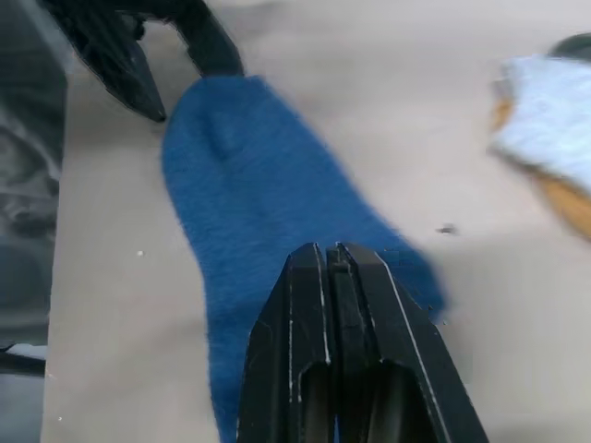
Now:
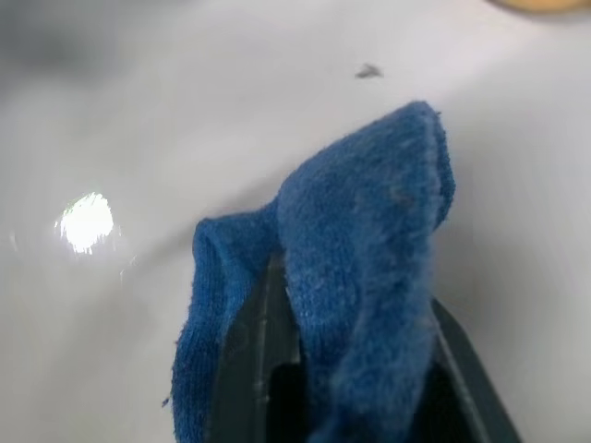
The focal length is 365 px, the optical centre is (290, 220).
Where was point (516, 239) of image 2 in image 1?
[529, 419]
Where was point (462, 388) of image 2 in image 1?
on the gripper
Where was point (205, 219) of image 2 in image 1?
hidden
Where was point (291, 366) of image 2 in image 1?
on the gripper
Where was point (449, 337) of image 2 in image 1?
on the gripper
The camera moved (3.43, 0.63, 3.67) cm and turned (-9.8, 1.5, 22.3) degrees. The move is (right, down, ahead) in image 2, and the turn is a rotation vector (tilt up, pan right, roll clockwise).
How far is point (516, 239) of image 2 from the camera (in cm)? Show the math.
Match in image 1: (529, 419)
Lens distortion: small
With the camera's turn undone = (529, 419) rotated by (9.8, -1.5, -22.3) degrees = (546, 250)
Shift in x = 546 - 516 = 30 px
Pixels from centre = 546 - 290 = 256 px
Depth = (focal length · move right - pixels from centre · move ahead) / shift = (365 · 3.43 - 256 · 3.67) / 30 = (1251.95 - 939.52) / 30 = 312.43 / 30 = 10.4 cm
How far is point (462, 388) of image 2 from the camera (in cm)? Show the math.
Match in image 1: it moves with the camera, so can't triangulate
Estimated depth ≈ 5.7 cm
